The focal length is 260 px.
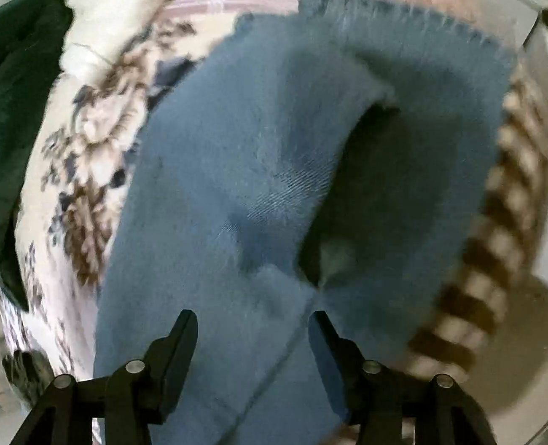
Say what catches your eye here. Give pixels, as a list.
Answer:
- floral cover [86, 166]
- white pillow [115, 18]

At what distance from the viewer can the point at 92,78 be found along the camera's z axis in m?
0.25

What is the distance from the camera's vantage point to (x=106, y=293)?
232mm

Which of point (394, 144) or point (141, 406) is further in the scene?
point (394, 144)

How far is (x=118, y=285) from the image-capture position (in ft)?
0.73

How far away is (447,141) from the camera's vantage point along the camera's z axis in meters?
0.12

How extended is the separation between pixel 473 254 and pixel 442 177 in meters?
0.05

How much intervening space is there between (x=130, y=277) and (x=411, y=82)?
11.04 inches

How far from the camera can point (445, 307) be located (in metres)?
0.13

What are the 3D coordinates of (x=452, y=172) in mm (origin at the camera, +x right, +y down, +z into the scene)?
(104, -32, 122)

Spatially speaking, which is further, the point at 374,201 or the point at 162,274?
the point at 162,274

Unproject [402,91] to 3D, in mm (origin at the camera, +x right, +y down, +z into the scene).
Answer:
(80, -84, 132)

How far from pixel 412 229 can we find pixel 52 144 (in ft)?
1.80

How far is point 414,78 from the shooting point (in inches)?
5.01

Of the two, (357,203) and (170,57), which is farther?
(170,57)

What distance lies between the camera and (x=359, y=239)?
0.478 ft

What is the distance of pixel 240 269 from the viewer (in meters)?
0.18

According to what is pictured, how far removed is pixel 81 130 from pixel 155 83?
165mm
